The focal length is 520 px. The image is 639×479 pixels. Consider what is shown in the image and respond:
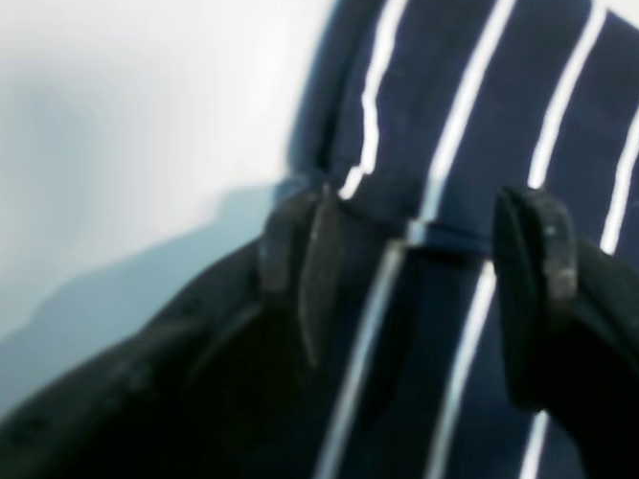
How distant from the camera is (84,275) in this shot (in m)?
0.119

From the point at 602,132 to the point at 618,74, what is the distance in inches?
0.79

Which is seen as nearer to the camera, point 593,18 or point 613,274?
point 613,274

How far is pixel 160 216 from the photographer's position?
4.84 inches

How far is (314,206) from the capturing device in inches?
3.85

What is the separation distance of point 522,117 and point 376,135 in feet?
0.132

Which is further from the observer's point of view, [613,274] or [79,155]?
[79,155]

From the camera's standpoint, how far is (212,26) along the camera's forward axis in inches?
5.07

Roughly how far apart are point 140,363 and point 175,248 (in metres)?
0.054

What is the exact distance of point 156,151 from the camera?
12.4 centimetres

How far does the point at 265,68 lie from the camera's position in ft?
0.429

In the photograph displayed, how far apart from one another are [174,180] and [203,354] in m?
0.058

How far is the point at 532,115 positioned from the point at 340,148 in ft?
0.173

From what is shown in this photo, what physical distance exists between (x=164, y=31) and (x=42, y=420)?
3.58 inches

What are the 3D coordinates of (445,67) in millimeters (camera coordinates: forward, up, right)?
(130, 43, 32)

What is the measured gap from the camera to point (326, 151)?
12.8 cm

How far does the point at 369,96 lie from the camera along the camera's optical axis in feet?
0.424

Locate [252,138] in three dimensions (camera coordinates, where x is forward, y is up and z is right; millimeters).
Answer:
(129, 24, -15)

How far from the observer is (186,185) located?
0.125 metres

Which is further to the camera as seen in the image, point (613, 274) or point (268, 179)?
point (268, 179)

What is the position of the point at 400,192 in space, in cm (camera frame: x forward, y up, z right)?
(12.2, 1.1, 2.0)
